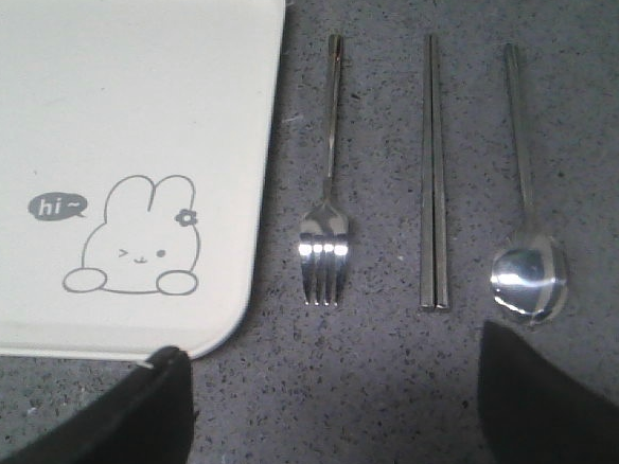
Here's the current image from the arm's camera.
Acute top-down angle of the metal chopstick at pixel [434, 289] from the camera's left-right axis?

Roughly 84°.

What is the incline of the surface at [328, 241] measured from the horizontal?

Roughly 3°.

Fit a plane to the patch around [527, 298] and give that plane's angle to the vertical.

Roughly 87°.

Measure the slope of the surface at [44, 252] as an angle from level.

Roughly 0°.

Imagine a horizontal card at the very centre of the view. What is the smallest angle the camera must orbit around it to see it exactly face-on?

Roughly 29°.

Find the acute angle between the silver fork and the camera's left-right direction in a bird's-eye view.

Roughly 88°.

